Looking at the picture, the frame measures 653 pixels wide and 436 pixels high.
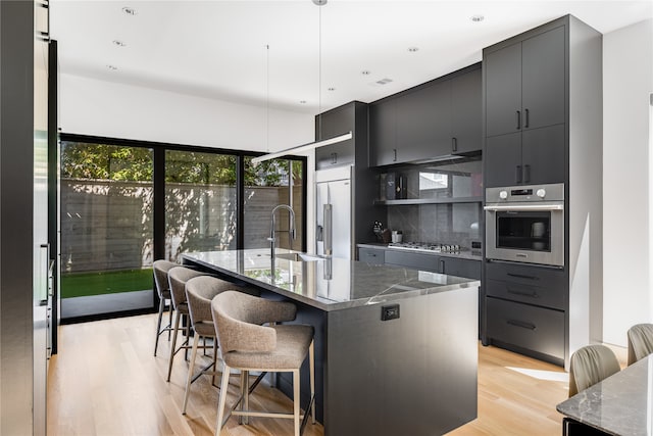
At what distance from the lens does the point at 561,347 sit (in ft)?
11.3

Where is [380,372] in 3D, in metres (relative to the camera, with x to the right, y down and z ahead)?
(0.28, 0.80, 2.15)

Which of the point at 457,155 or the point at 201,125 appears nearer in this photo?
the point at 457,155

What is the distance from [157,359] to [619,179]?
14.3ft

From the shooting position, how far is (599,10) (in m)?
3.32

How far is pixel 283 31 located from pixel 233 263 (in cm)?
212

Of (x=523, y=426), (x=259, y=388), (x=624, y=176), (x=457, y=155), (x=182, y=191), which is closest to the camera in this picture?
(x=523, y=426)

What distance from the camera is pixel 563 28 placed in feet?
11.3

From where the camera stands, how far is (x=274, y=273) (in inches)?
113

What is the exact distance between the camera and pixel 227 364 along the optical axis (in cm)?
211

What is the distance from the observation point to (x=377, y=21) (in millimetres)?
3559

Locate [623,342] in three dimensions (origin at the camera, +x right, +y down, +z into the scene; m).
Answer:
(2.61, 1.09, 3.64)

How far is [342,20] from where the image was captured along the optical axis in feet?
11.6

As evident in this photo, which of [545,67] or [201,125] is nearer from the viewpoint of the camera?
[545,67]

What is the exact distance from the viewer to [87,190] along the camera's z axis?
5117 mm

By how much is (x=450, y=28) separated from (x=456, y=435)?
319 cm

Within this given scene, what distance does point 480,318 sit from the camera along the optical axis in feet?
13.5

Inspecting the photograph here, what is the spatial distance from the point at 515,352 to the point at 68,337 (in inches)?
176

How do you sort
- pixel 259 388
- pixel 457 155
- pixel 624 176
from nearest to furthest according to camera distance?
pixel 259 388, pixel 624 176, pixel 457 155

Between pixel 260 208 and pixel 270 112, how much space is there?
149cm

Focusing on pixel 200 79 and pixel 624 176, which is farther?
pixel 200 79

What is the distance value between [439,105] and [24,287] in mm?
4700

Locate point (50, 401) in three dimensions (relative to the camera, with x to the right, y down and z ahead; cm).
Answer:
(-186, 124, 281)
